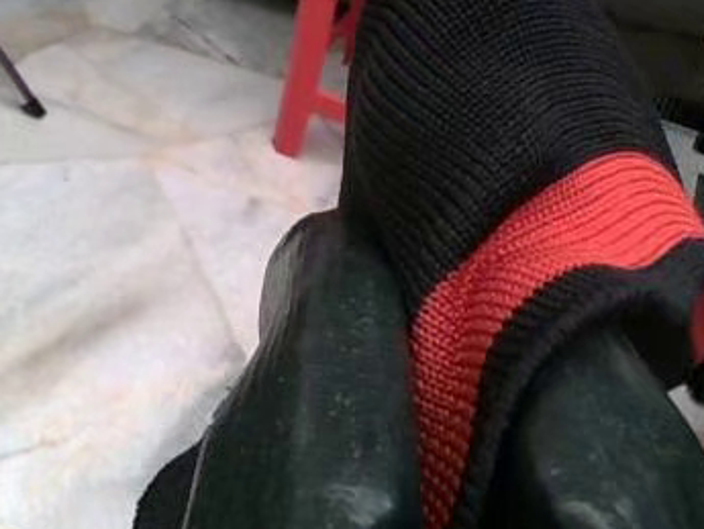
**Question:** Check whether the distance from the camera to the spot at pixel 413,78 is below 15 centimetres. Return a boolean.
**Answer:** true

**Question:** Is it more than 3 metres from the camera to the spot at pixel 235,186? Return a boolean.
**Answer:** false

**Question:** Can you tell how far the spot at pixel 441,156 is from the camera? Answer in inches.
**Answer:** 3.0 inches

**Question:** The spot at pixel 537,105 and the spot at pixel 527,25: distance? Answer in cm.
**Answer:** 0.9 centimetres

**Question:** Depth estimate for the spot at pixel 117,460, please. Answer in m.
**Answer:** 0.945 metres

